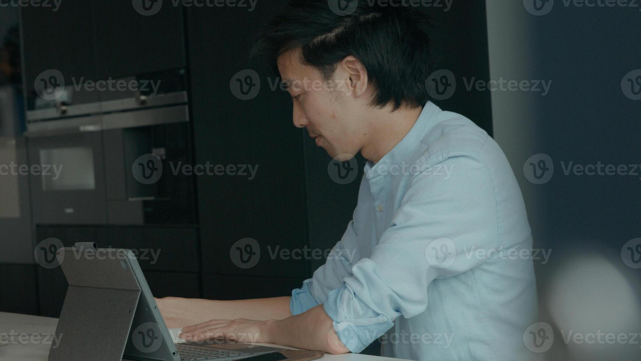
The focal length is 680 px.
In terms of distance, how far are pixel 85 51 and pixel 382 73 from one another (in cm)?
225

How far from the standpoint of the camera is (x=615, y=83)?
1.31 metres

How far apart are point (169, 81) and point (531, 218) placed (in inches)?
69.7

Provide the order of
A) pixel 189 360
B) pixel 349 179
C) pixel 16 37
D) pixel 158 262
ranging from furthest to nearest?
pixel 16 37, pixel 158 262, pixel 349 179, pixel 189 360

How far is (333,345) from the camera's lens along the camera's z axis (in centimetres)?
105

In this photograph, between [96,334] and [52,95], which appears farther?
[52,95]

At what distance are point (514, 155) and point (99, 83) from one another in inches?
82.1

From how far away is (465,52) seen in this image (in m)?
2.19

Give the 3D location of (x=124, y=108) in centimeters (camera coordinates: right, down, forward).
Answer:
(-86, -32, 298)

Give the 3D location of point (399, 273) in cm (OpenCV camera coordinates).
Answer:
(12, 14, 104)

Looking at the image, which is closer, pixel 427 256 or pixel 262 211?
pixel 427 256

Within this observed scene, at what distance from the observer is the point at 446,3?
2205 millimetres

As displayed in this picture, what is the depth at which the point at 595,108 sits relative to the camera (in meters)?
1.35

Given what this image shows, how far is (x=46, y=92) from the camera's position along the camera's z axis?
10.9 ft

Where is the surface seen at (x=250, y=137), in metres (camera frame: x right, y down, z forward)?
(-0.26, -0.16, 2.54)

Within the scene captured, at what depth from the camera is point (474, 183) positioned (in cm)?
112

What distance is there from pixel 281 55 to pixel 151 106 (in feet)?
5.60

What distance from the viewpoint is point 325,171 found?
2.38 metres

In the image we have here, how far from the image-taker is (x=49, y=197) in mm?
3365

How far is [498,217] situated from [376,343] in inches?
47.8

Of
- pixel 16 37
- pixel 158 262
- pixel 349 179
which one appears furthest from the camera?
pixel 16 37

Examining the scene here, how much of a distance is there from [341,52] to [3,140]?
9.60 feet

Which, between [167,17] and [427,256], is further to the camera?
[167,17]
